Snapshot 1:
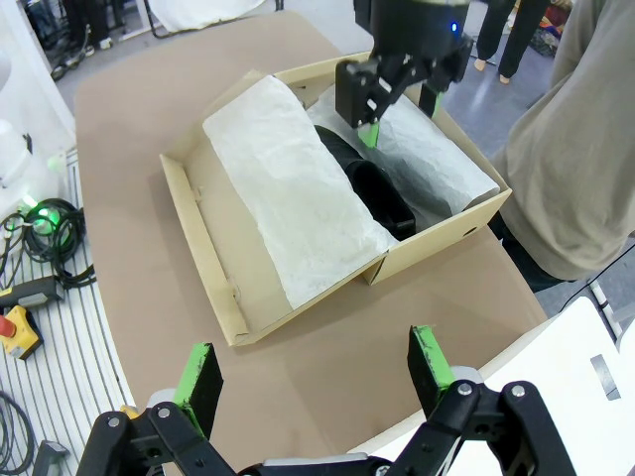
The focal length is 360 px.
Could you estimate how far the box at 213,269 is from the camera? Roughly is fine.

0.48 m

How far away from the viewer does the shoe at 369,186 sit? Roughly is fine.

0.49 m

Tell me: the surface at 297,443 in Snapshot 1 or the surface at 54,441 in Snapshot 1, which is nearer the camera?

the surface at 297,443 in Snapshot 1

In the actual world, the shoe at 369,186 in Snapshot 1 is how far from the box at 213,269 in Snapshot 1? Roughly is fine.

0.24 m

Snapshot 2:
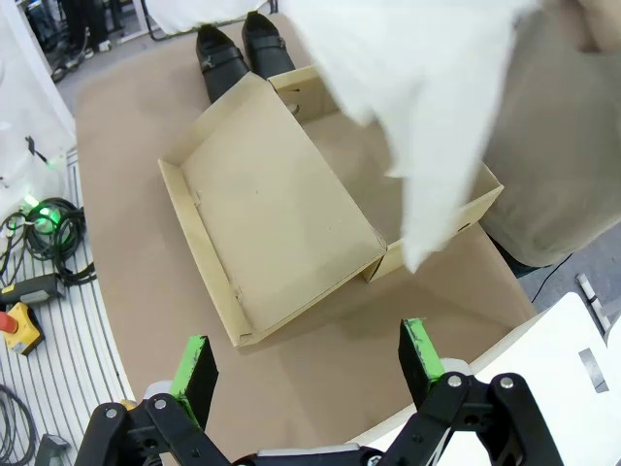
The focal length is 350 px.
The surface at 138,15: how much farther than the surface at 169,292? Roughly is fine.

1.78 m

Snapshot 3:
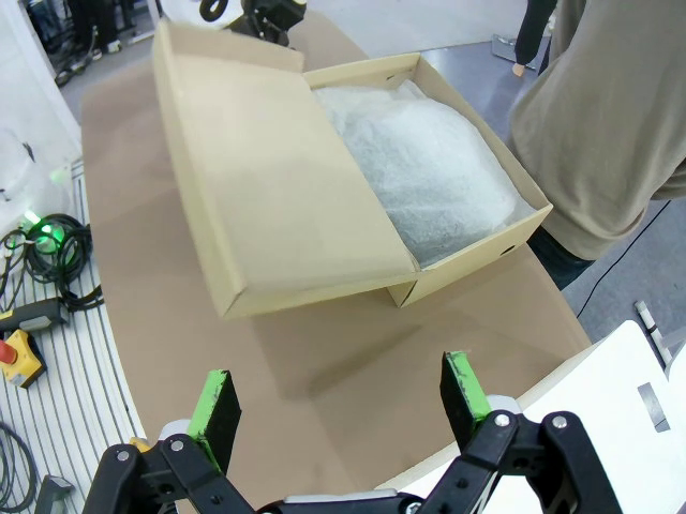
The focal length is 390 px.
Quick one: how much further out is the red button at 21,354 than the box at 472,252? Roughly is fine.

0.09 m

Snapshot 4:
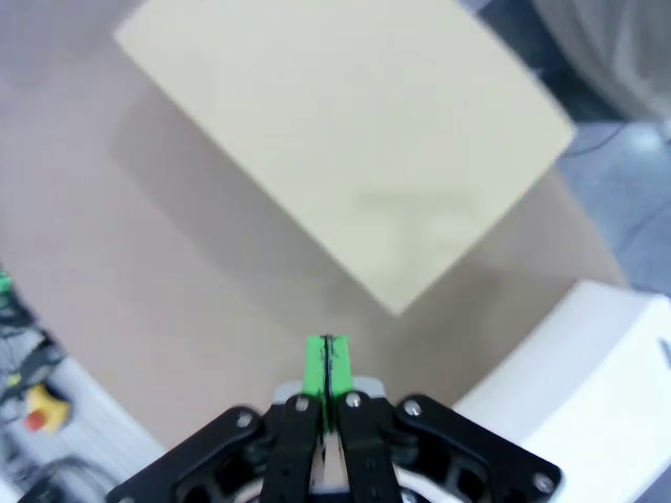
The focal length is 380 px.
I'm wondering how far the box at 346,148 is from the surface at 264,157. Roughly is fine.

0.06 m

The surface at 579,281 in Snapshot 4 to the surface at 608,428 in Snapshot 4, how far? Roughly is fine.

0.18 m

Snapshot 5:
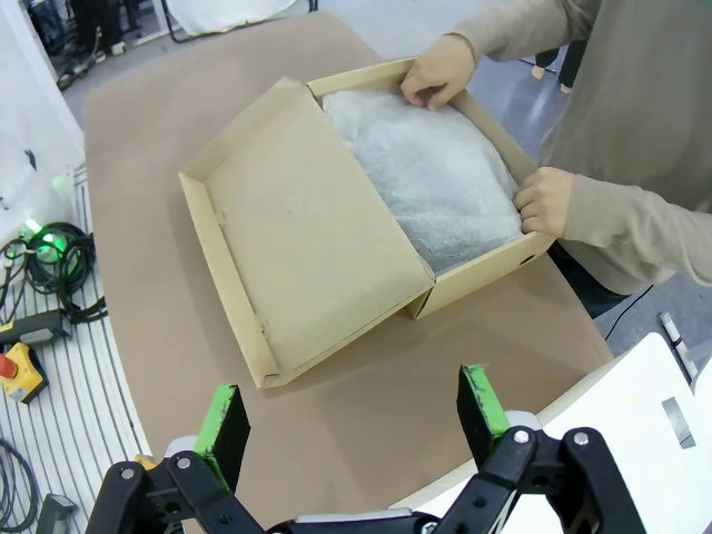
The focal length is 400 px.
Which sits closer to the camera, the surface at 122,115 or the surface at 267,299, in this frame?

the surface at 267,299

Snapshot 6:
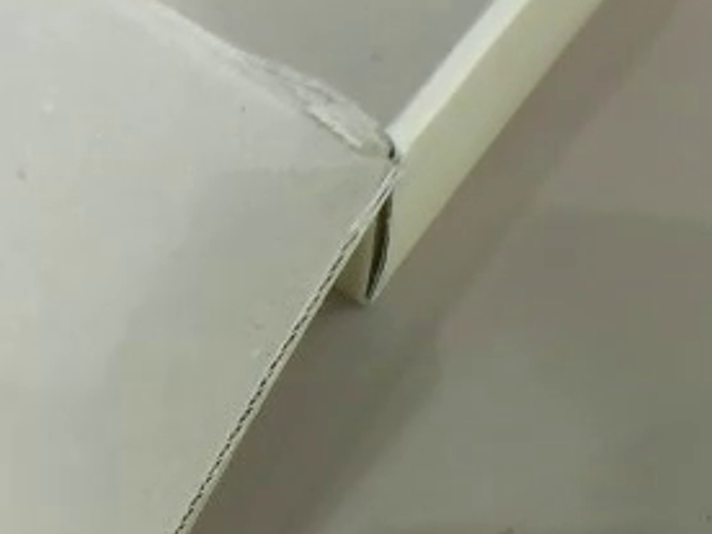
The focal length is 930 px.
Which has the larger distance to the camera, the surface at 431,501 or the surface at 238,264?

the surface at 431,501

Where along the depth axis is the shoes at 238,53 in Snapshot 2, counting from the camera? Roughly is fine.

0.60 m

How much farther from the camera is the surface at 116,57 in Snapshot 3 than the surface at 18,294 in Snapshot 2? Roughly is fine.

1.62 m

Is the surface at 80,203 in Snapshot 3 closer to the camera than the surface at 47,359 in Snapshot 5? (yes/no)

no

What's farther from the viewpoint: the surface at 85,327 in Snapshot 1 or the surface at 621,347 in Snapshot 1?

the surface at 621,347 in Snapshot 1

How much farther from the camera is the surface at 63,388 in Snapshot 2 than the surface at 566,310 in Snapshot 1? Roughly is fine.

0.17 m

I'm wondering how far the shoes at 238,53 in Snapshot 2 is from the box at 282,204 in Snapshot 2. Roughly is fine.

0.36 m

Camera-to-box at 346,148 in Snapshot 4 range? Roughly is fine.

0.26 m

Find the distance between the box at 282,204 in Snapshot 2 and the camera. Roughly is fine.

0.46 m

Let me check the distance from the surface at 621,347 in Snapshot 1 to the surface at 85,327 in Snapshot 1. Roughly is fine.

1.97 m

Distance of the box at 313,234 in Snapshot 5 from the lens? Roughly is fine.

0.46 m

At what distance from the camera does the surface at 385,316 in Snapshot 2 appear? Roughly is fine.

0.48 m

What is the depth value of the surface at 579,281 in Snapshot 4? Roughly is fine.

0.39 m

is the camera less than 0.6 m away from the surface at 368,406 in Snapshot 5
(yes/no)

yes

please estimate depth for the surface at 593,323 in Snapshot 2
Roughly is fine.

0.33 m

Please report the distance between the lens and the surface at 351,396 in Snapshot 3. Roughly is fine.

0.45 m

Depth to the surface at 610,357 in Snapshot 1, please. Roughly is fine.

0.32 m

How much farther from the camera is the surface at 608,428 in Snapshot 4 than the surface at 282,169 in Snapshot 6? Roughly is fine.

0.17 m

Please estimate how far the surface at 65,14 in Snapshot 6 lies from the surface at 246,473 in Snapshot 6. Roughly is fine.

0.14 m

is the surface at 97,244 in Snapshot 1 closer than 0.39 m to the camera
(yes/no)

no

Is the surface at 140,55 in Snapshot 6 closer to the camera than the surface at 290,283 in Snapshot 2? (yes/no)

yes

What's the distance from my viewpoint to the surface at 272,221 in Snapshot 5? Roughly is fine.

0.49 m

